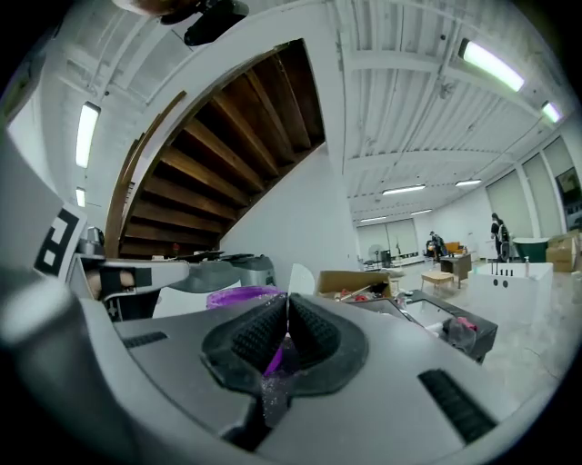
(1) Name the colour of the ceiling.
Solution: White
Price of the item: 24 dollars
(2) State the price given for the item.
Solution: 24 dollars
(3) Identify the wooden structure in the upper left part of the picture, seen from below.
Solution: It is the underside of a wooden staircase.
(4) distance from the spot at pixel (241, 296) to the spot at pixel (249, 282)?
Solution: 82.9 centimetres
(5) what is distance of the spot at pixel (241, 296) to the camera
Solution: 33.6 centimetres
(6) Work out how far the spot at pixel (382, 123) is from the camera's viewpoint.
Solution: 136.8 centimetres
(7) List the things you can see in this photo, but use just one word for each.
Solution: Staircase, lights, ceiling, wall, box, gripper, windows, table, floor
